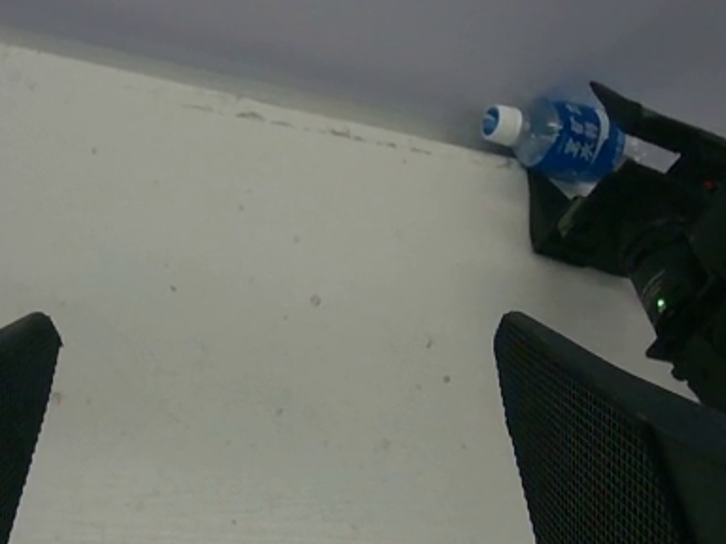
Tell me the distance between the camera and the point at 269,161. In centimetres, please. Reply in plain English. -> About 53.8 centimeters.
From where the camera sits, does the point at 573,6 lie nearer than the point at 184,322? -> No
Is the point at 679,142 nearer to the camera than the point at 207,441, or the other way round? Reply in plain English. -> It's the point at 207,441.
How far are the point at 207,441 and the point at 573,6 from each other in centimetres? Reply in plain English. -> I'd say 40.3 centimeters.
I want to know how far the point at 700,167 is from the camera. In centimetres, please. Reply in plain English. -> Roughly 54.4 centimeters.
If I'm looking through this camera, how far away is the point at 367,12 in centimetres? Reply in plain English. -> 53.3 centimeters from the camera.
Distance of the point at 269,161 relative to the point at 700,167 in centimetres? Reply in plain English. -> Around 31.1 centimeters.
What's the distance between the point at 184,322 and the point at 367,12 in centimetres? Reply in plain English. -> Looks like 26.1 centimeters.
